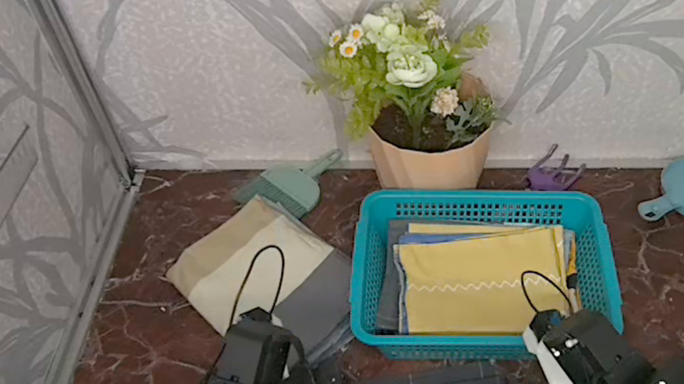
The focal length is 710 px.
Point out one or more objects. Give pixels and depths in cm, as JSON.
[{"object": "artificial flowering plant", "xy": [398, 71], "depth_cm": 91.3}]
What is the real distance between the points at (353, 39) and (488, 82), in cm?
31.8
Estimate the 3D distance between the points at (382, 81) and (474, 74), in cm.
24.9
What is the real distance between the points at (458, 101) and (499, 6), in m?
0.152
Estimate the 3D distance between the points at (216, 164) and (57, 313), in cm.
35.8
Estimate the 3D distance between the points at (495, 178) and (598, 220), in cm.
24.4
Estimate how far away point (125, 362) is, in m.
0.993
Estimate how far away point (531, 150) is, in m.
1.253
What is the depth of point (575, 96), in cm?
117.8
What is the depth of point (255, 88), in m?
1.157
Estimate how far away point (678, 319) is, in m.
1.042
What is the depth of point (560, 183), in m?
1.219
